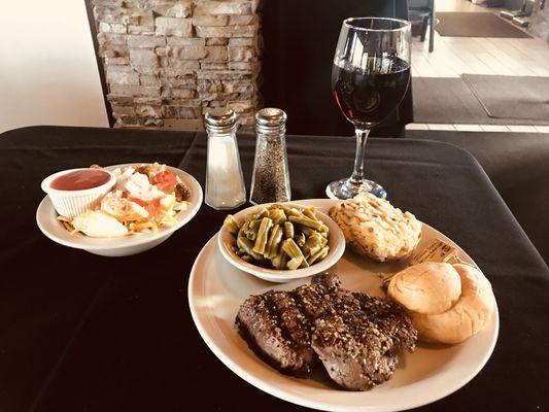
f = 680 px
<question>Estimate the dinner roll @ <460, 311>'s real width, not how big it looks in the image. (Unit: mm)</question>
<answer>70</answer>
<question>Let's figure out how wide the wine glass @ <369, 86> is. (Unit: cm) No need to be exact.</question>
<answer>8</answer>
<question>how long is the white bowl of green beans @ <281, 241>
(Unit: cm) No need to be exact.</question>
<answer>11</answer>
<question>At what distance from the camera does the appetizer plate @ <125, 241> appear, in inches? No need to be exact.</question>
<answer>24</answer>
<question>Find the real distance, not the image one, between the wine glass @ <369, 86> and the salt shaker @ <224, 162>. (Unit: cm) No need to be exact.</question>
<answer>17</answer>
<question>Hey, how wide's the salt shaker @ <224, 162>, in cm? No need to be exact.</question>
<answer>3</answer>
